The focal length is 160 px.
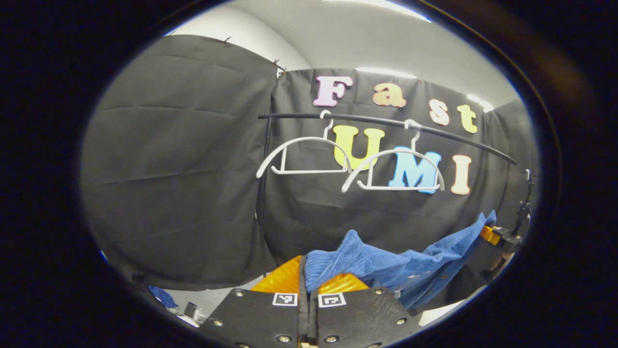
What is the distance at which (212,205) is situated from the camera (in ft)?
2.637

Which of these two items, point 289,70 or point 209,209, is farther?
point 289,70

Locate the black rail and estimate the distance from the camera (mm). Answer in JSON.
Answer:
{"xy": [386, 122], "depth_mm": 356}

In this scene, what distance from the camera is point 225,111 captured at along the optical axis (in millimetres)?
813

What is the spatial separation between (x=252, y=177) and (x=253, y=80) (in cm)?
87.3

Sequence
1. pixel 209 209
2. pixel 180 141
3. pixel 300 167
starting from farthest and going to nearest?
pixel 300 167 > pixel 209 209 > pixel 180 141

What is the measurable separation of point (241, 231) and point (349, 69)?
162.8 cm

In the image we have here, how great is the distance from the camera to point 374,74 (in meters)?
0.868

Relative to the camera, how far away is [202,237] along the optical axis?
0.728 m

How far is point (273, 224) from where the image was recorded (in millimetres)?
1136

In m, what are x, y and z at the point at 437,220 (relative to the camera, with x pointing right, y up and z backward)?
(0.865, -0.335, -0.727)

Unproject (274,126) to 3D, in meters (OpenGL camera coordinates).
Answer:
(-0.253, 0.423, -1.076)

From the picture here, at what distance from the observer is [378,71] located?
86.5 cm

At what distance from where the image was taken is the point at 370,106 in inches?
35.96

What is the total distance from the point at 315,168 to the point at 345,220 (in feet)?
1.425

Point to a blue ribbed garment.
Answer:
[386, 270]

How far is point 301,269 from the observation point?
101 millimetres

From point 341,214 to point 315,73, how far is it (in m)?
1.260

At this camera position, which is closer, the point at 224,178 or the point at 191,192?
the point at 191,192
